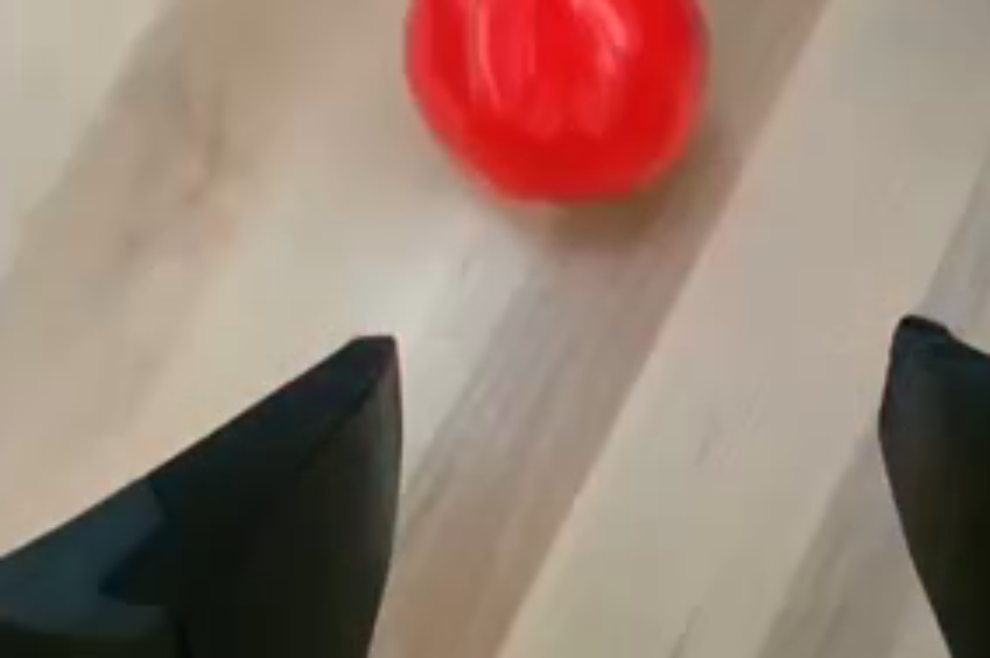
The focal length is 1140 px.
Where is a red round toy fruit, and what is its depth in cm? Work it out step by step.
Position in the image: (554, 12)
Opposite edges: (407, 33), (701, 33)
Apparent size = 701 − 407 = 294 px
Real size ≈ 5.2 cm
Depth = focal length × real size ÷ apparent size = 1140 × 5.2 ÷ 294 = 20.2 cm
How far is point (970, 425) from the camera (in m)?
0.086
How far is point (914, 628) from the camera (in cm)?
21.1
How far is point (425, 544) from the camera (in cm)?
22.0
